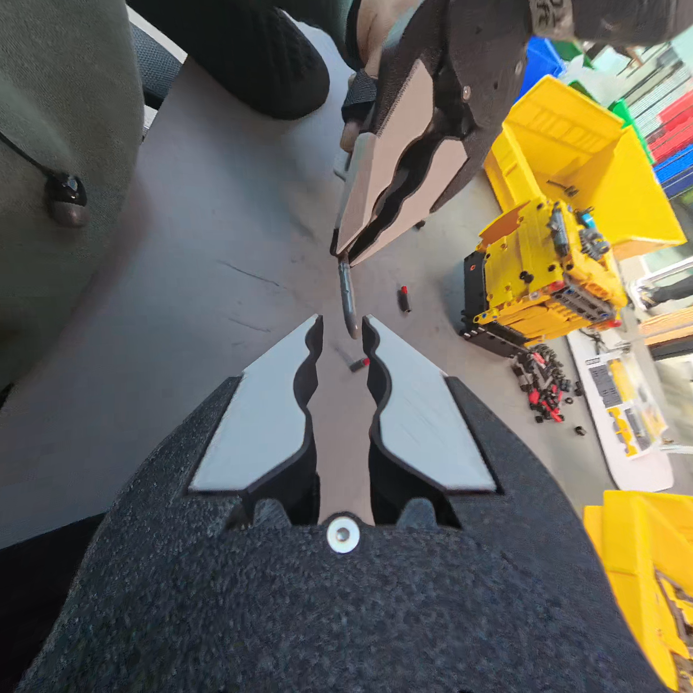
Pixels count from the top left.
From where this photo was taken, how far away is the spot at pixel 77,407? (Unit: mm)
136 mm

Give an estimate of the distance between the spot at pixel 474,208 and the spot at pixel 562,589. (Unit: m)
0.422 m

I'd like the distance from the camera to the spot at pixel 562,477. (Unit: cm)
28.9 cm

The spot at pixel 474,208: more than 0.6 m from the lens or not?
no

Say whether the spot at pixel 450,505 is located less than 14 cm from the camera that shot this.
yes

